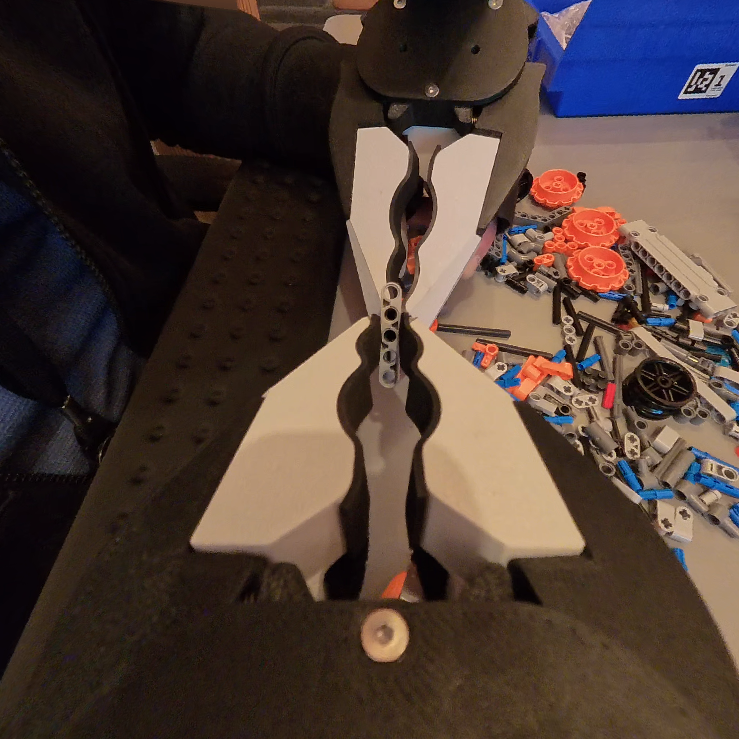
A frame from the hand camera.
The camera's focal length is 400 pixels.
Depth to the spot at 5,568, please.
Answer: Its depth is about 7.5 inches.
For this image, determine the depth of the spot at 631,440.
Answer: 8.3 inches.
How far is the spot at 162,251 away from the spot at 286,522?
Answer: Somewhere around 9.8 inches.
